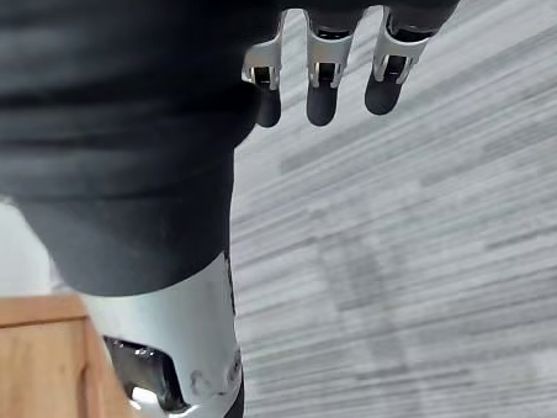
Say the depth of pixel <329, 301>. I need it in meters.
Approx. 0.62 m.
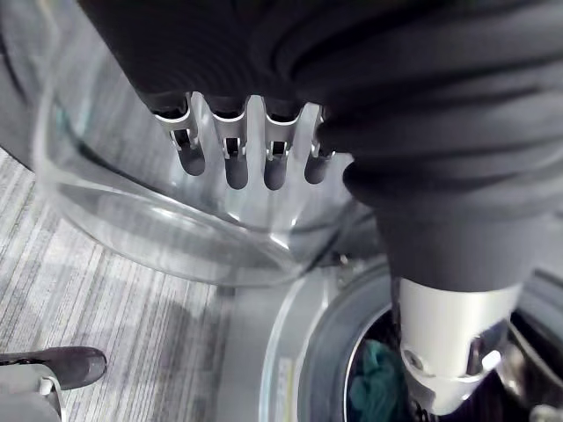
Say the depth of pixel <428, 280>. I need it in meters.
Approx. 0.07 m.
